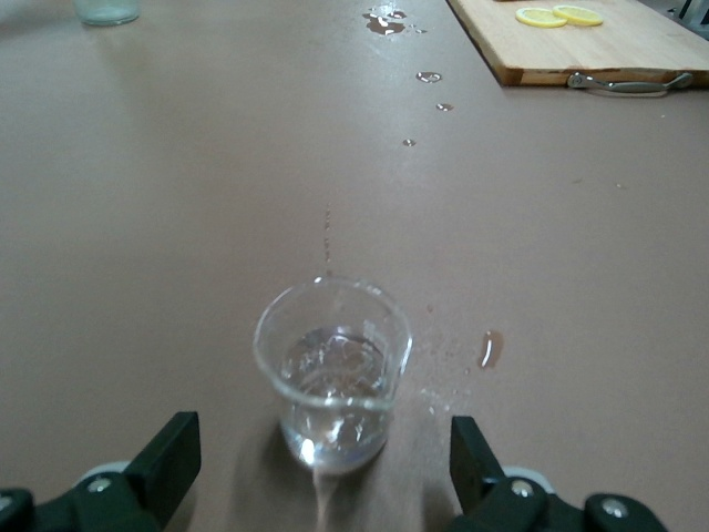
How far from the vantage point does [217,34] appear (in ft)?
1.62

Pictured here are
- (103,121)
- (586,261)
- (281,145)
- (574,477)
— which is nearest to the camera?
(574,477)

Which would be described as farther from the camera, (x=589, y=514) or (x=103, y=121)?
(x=103, y=121)

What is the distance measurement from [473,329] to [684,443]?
0.09 meters

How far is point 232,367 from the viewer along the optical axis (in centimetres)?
19.0

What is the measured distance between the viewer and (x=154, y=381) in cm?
18.4

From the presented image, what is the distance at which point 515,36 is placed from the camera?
0.45 m

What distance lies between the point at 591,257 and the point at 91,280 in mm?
273

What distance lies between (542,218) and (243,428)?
20.9cm

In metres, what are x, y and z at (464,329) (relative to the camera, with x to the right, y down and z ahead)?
(0.051, 0.030, 0.205)

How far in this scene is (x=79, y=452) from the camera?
16.3cm

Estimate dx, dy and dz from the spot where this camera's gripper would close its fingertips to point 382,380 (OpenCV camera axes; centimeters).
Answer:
(2.2, -1.1, 2.2)

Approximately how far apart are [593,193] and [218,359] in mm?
256

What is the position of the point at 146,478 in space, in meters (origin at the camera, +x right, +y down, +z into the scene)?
(-0.056, 0.056, 0.113)

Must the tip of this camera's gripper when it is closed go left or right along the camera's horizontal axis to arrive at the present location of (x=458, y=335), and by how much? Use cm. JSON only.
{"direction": "right", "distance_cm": 5.9}

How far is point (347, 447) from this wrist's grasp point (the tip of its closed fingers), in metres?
0.01

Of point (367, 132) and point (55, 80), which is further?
point (55, 80)

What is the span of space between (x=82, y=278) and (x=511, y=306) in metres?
0.22

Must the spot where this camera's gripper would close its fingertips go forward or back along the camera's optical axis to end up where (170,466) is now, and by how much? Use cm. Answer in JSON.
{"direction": "back", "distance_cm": 3.8}

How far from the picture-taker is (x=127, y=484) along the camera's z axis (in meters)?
0.11

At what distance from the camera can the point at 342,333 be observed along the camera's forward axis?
0.20 m

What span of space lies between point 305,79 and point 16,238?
27.4 centimetres

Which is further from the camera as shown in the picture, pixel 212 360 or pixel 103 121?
pixel 103 121

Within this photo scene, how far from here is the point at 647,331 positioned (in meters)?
0.21

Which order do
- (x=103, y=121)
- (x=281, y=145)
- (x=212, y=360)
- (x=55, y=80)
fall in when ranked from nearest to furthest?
(x=212, y=360) < (x=281, y=145) < (x=103, y=121) < (x=55, y=80)

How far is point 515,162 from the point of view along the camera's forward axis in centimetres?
31.0

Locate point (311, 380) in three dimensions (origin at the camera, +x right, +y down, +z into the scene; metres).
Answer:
(-0.020, 0.049, 0.185)
